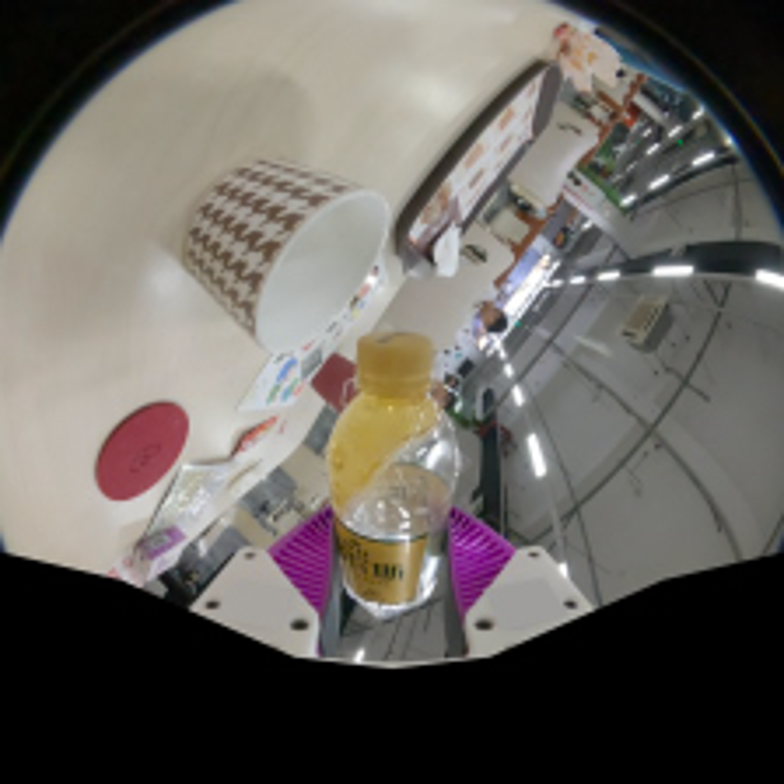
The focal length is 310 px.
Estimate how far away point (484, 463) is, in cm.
563.8
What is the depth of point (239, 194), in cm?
8.5
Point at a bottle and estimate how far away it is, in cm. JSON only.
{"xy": [393, 460], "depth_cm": 9.3}
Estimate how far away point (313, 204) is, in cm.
8.4
